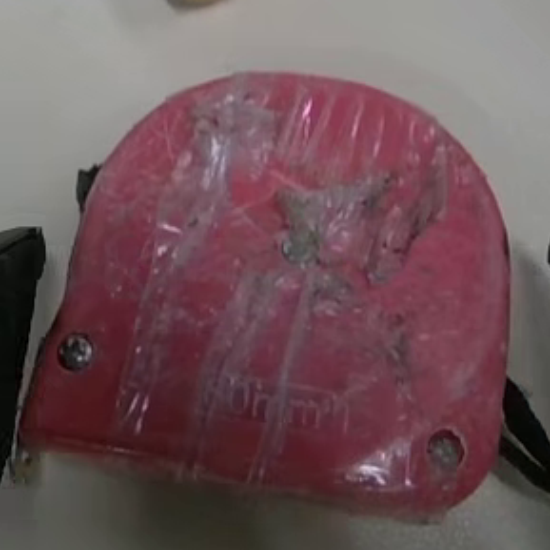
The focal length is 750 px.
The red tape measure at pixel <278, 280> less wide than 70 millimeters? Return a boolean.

true

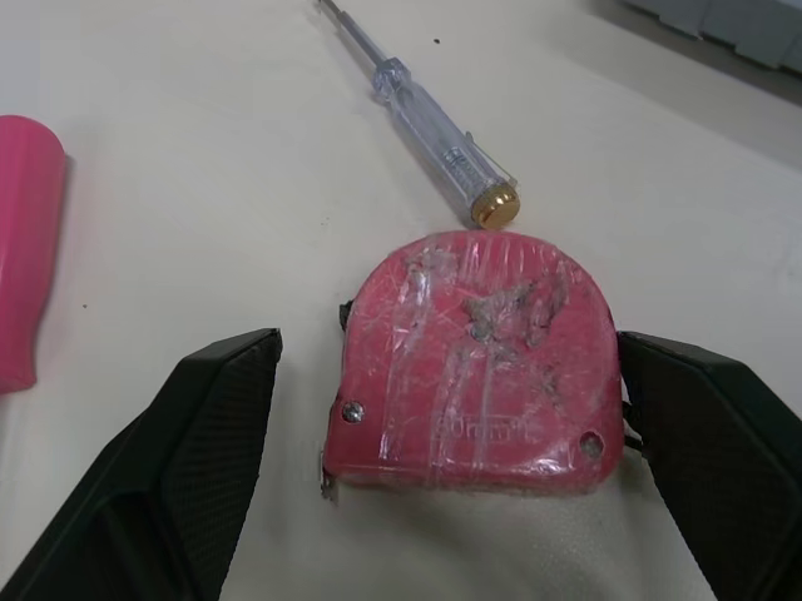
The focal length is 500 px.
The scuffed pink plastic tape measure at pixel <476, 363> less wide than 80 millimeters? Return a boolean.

true

